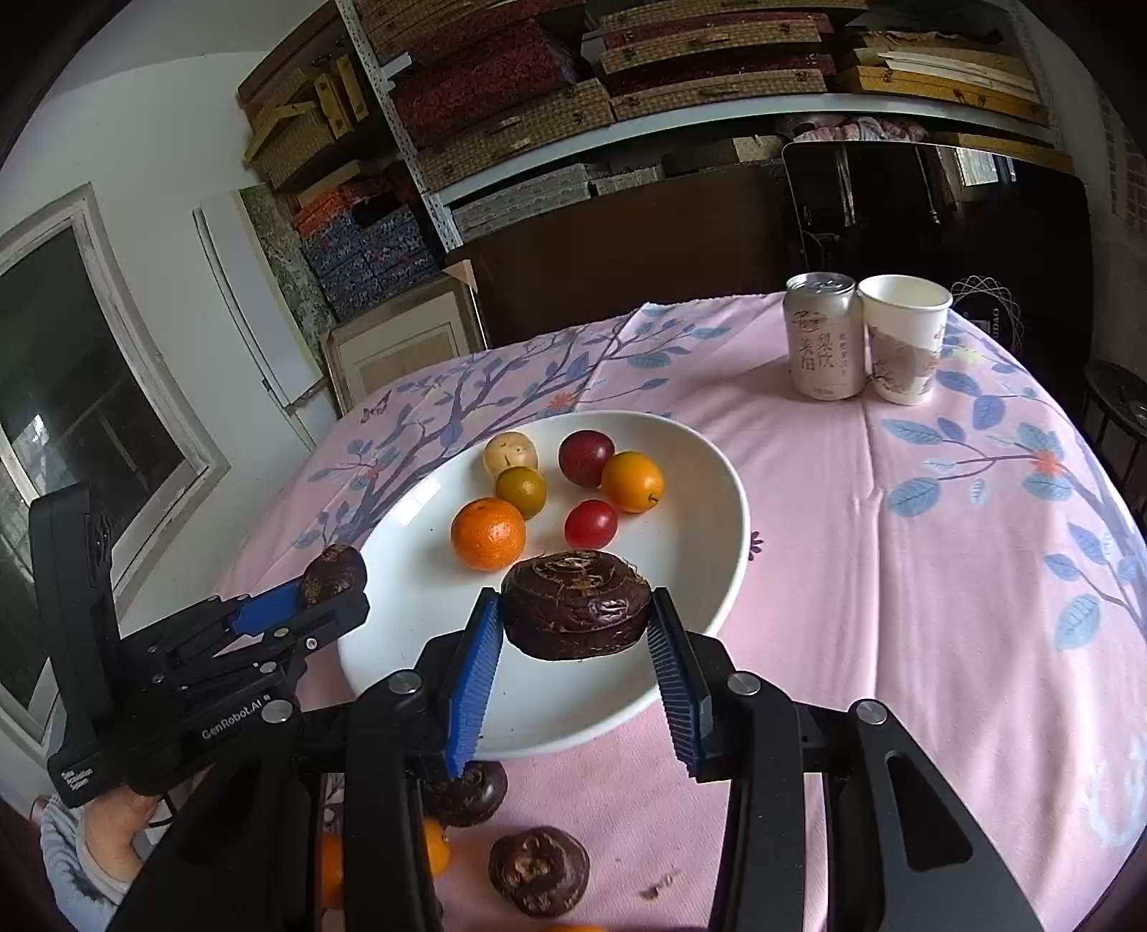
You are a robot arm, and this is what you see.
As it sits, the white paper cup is 8.4 cm tall.
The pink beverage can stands 8.3 cm high.
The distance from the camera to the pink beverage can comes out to 25.9 cm.
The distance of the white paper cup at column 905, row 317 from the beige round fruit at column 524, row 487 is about 28.5 cm.
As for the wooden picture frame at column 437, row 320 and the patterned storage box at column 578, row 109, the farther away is the wooden picture frame.
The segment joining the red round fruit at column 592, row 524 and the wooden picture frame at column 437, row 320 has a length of 112.6 cm.
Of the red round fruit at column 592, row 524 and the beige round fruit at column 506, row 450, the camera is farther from the beige round fruit.
